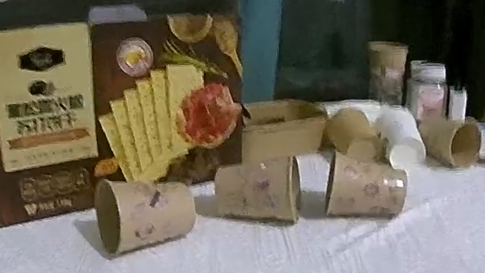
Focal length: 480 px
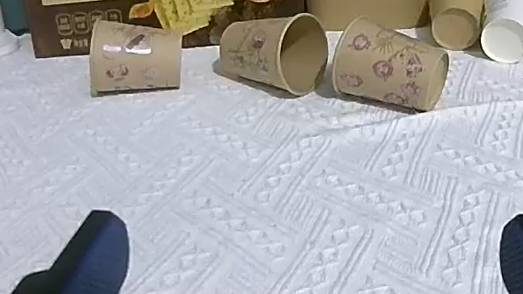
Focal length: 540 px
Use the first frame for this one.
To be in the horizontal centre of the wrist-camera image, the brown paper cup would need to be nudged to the right.
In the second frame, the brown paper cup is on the right.
